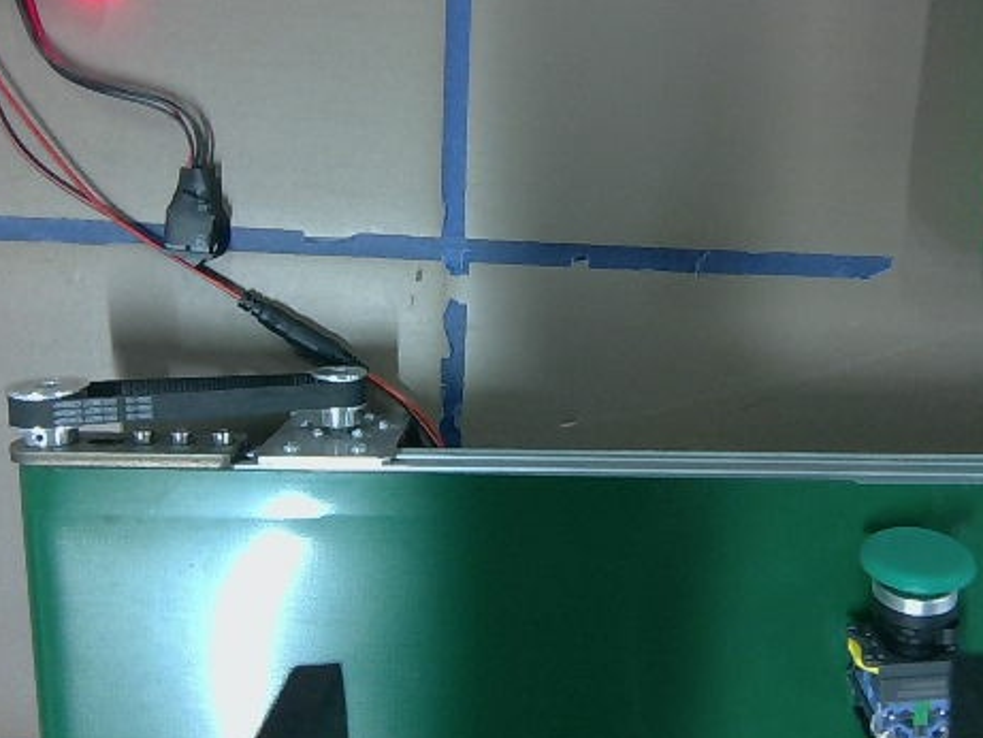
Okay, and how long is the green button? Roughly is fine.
4 centimetres
